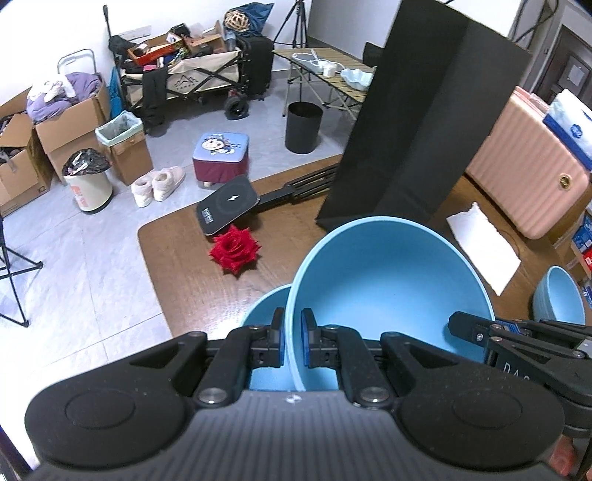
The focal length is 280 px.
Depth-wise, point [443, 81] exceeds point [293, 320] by 0.05 metres.
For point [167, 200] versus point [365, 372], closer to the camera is point [365, 372].
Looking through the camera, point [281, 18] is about 1.71 metres away.
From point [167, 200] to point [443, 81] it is 1.43 metres.
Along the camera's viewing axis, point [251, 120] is 1.87 metres out.
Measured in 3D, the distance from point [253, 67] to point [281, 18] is 0.64 metres.
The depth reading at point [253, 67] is 1.66 metres.
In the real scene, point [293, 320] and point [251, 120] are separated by 2.01 metres, point to point.
